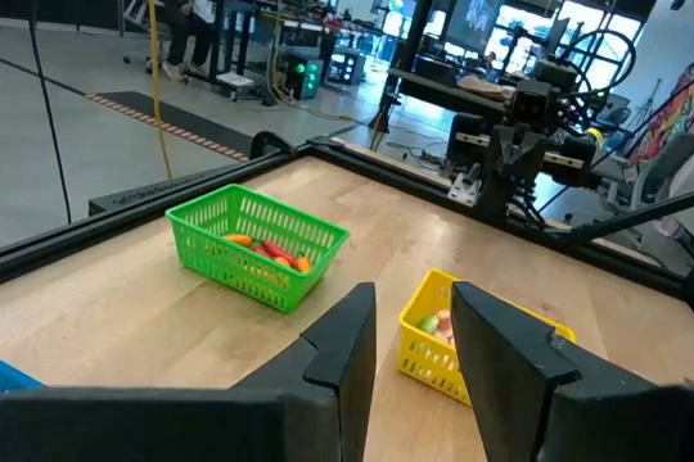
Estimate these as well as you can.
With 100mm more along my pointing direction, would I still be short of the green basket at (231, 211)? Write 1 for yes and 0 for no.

1

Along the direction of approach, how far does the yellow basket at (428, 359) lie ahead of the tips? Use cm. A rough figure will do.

19cm

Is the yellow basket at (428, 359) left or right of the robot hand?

right

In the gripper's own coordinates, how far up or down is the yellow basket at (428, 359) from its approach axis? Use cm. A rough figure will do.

down by 16cm

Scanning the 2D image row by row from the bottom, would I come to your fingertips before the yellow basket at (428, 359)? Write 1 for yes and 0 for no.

0

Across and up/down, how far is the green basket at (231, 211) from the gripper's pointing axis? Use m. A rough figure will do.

left by 0.17m, down by 0.08m

